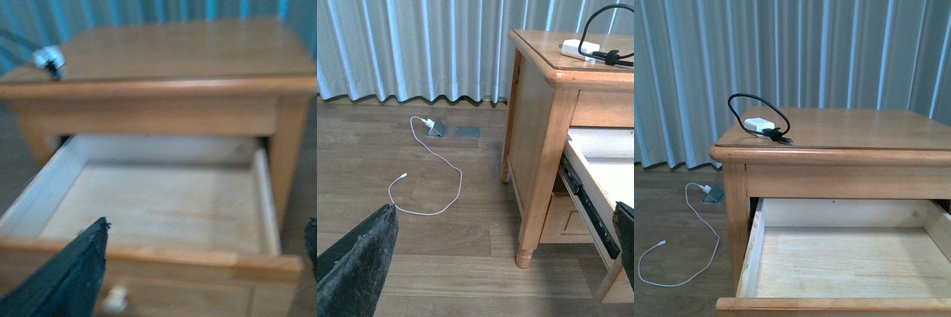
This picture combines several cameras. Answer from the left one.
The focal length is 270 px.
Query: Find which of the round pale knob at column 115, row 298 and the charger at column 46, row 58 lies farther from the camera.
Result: the charger
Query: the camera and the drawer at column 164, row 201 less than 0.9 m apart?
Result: yes
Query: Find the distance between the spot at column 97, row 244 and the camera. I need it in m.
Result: 0.091 m
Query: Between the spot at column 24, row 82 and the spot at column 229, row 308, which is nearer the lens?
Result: the spot at column 229, row 308
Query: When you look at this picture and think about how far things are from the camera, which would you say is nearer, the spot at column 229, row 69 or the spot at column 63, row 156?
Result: the spot at column 229, row 69
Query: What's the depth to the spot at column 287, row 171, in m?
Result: 0.426 m
